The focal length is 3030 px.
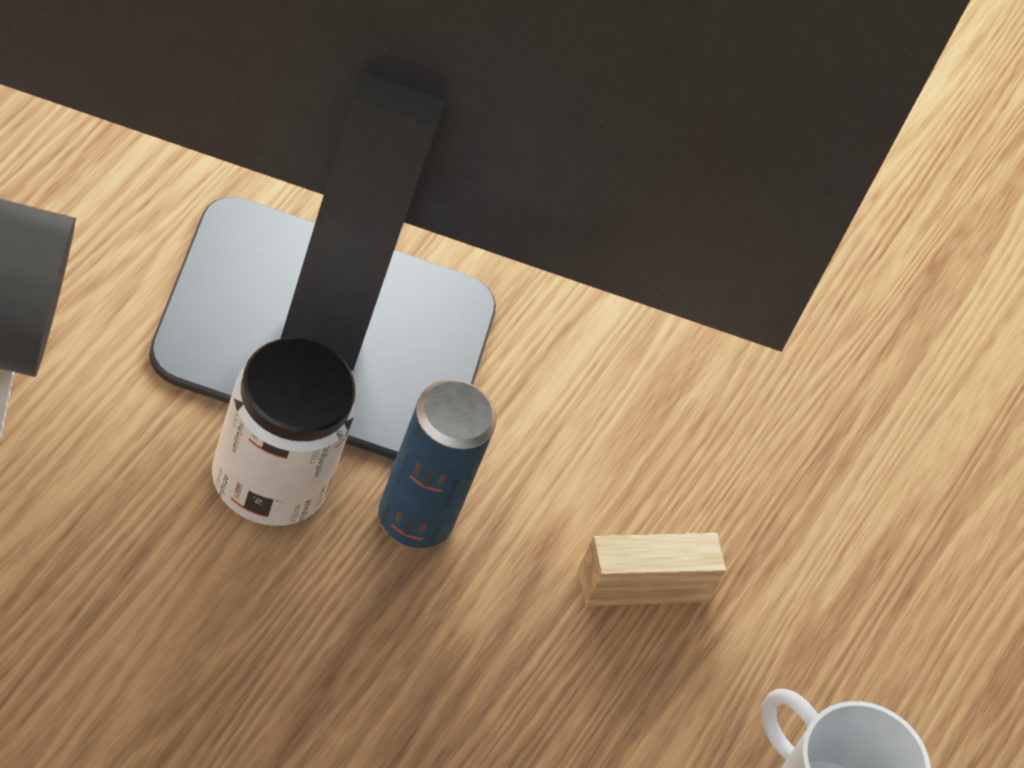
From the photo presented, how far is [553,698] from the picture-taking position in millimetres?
2002

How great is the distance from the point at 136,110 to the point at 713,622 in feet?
1.71

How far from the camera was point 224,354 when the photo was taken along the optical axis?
2083 millimetres

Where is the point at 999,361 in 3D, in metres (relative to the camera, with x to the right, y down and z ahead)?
(0.363, -0.017, 2.257)

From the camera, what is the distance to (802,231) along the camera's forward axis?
192.1 cm

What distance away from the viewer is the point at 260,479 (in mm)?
1978

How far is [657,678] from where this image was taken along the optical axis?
2030 mm

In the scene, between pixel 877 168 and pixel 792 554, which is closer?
pixel 877 168

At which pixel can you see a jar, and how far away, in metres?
(284,431), 1.934 metres

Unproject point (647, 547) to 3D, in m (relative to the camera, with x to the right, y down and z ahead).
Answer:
(0.091, 0.110, 2.035)

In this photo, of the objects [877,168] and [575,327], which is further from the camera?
[575,327]

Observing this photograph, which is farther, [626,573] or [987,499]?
[987,499]

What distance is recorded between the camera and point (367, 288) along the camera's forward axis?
202.6 centimetres

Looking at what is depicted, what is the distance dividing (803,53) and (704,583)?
1.371 feet

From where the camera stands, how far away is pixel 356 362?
210.6cm

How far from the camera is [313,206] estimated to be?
7.175ft

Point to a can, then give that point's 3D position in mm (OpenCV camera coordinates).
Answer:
(436, 463), at (-49, 51, 1955)

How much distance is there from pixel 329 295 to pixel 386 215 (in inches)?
4.02

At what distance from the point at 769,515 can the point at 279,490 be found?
36.4cm
